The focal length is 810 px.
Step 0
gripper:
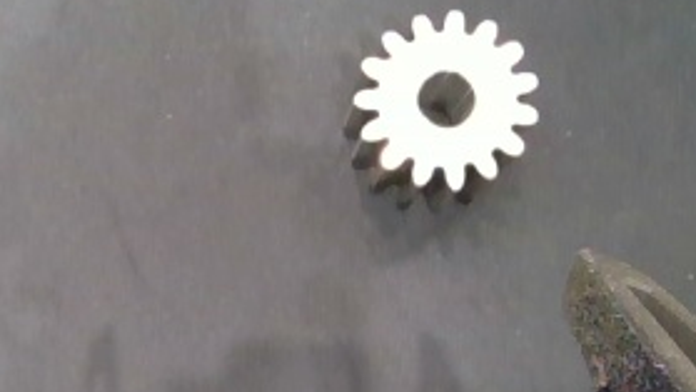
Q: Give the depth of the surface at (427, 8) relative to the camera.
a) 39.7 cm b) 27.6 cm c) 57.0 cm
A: b
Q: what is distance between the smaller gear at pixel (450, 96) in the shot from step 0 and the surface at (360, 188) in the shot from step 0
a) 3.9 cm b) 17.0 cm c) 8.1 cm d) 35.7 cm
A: a
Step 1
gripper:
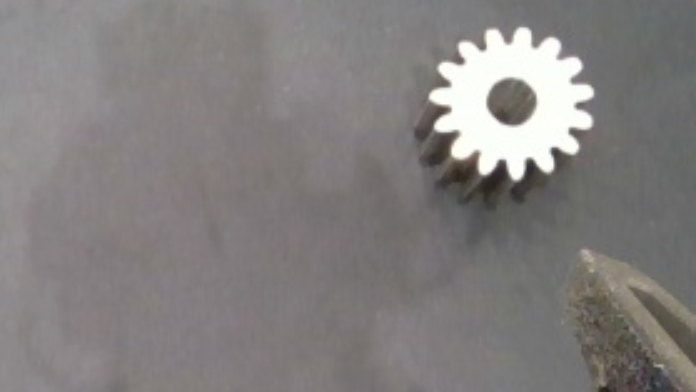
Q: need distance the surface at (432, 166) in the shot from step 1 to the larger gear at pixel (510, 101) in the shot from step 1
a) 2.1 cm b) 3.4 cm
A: b
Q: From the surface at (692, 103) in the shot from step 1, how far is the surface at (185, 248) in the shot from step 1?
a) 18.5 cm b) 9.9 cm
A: a
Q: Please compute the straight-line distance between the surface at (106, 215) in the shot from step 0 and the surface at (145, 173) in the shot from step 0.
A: 1.9 cm
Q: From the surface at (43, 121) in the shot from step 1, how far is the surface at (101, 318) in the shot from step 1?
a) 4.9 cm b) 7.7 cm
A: b
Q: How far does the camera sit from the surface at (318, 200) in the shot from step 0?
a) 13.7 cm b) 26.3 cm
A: b
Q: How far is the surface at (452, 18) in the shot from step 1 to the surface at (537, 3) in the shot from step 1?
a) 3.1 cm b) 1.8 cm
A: a
